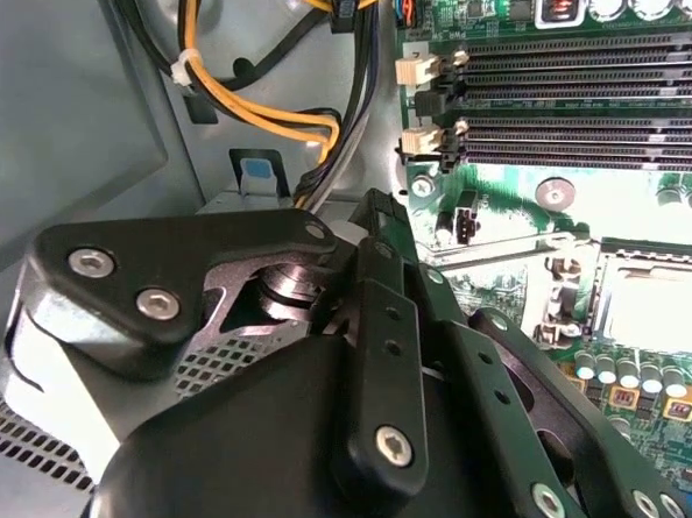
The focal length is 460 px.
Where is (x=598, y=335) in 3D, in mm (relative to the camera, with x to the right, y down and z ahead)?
(90, 27, 163)

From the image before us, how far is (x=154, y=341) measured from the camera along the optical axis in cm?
6.6

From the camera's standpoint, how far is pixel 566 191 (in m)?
0.141

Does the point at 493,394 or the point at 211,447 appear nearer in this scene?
the point at 211,447

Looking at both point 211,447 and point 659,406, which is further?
point 659,406

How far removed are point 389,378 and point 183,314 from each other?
34mm

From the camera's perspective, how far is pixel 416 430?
66 mm

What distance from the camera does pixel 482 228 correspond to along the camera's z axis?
15.9cm

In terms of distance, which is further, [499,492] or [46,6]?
[46,6]

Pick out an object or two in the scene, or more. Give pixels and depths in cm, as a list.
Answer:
- socket (665, 306): 14.4 cm

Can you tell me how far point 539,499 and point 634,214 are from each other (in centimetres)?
10.8

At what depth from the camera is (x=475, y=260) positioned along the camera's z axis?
158mm

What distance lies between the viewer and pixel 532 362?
0.348 ft

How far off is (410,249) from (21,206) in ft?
0.397

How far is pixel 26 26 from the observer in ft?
0.451

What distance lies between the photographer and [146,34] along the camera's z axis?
0.572 ft

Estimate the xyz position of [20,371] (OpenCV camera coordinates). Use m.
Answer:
(-0.052, 0.018, 0.074)

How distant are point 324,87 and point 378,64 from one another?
34mm
